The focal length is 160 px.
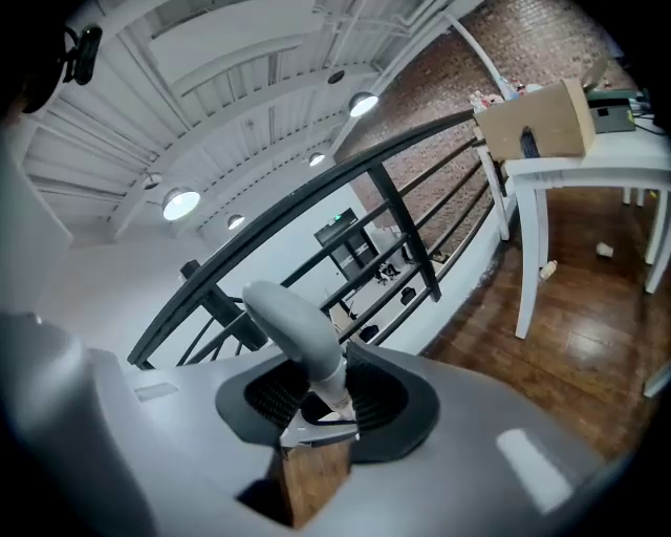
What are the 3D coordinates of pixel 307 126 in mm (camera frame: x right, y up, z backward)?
(-634, 3725, -3498)

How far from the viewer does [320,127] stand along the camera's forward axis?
3605 millimetres

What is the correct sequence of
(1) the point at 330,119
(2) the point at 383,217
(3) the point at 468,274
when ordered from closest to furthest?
(3) the point at 468,274 → (1) the point at 330,119 → (2) the point at 383,217

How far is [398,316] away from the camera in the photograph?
2.574ft

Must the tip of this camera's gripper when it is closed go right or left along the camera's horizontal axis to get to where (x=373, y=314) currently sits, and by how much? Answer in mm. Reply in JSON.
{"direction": "right", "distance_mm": 203}

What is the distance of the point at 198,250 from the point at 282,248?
2.702m

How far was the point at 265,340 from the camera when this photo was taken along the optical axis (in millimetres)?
1636

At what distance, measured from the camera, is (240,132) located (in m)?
2.220

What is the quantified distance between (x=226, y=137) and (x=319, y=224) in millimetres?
4118

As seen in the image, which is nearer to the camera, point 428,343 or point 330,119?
point 428,343

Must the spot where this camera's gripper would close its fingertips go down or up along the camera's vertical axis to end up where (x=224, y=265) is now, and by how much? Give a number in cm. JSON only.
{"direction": "up", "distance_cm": 4.5}

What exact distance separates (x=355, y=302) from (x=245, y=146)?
6000mm

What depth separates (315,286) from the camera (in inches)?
234.22

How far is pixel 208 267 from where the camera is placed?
44.4 cm

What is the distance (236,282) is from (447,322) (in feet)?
18.423

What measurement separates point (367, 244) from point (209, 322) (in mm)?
6475

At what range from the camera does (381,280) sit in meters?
6.144

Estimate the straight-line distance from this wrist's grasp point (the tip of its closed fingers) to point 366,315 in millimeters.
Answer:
633

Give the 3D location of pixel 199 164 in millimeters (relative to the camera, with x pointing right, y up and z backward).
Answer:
(-2457, 1860, -2164)

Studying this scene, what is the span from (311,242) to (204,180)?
12.792 feet

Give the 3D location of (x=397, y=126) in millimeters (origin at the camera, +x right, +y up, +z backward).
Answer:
(1521, 3124, -2787)

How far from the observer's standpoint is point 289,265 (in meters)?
5.635

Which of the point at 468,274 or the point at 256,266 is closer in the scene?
the point at 468,274

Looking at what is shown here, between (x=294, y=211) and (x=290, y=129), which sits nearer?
(x=294, y=211)

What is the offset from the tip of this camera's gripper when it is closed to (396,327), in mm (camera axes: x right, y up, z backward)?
(349, -283, -653)

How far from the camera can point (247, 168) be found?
10.832 ft

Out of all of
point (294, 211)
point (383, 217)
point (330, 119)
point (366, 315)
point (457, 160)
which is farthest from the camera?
point (383, 217)
